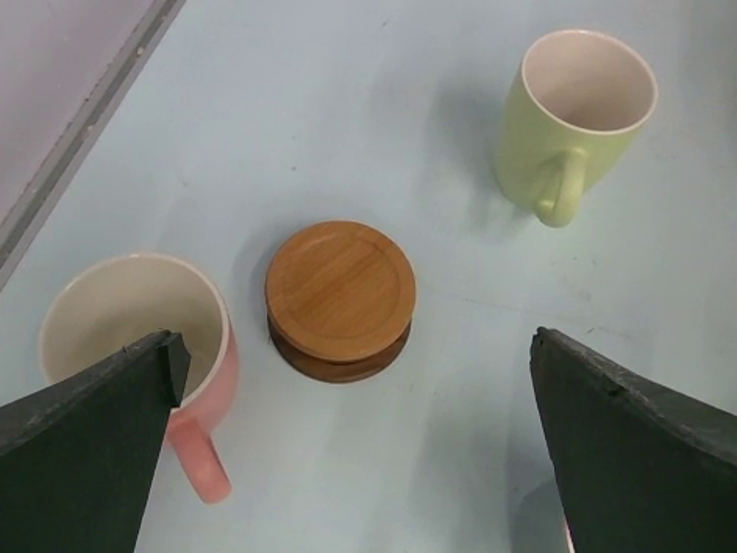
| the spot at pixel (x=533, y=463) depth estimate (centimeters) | 35.6 |
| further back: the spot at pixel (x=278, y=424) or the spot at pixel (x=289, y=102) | spot at pixel (x=289, y=102) |
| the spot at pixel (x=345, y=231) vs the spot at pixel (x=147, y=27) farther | spot at pixel (x=147, y=27) |
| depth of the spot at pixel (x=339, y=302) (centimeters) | 36.1 |
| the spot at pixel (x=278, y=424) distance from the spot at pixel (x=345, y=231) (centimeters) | 12.3 |
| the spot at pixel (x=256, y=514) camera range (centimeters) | 33.5 |
